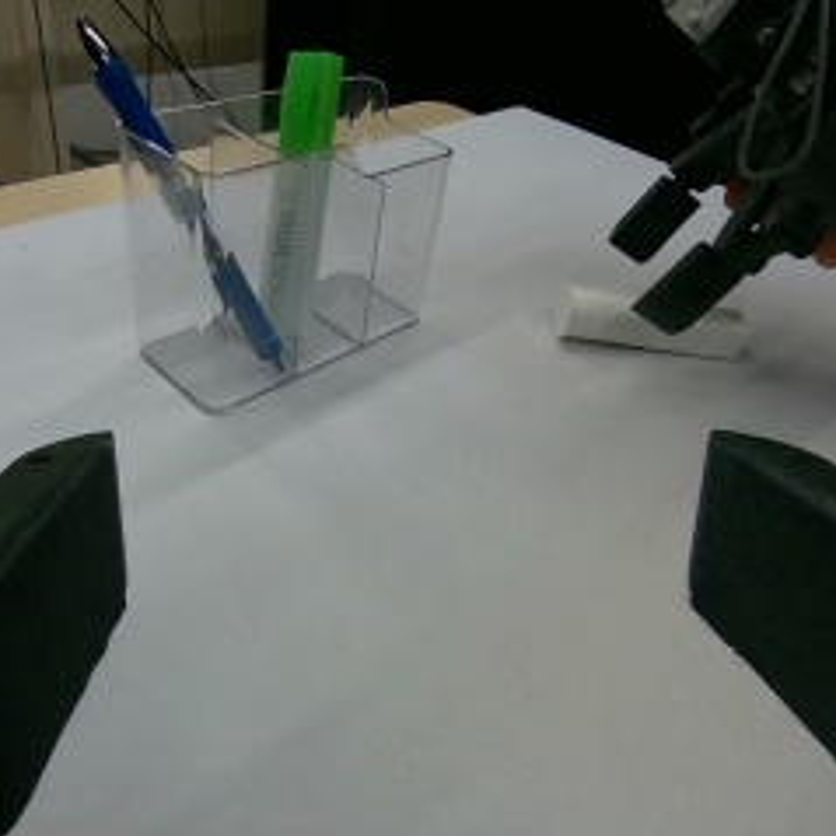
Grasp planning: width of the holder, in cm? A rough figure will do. 13cm
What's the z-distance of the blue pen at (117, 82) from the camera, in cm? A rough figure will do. 26cm
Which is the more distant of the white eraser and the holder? the white eraser
